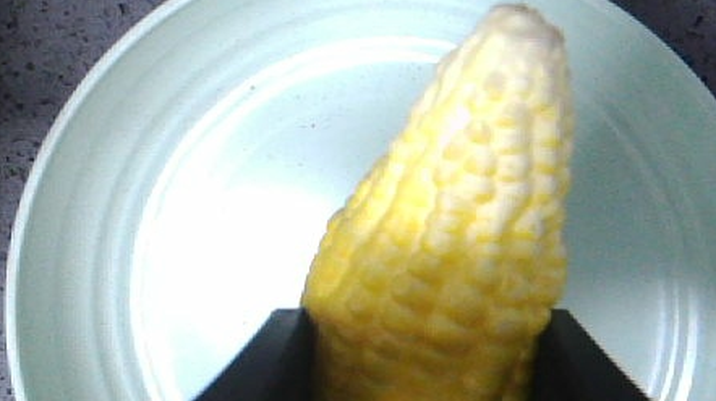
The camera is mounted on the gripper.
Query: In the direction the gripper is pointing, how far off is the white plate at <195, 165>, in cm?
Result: About 10.6 centimetres
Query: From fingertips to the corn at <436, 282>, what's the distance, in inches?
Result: About 0.8 inches
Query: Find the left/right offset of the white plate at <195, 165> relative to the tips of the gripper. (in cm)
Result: 6.2 centimetres to the left
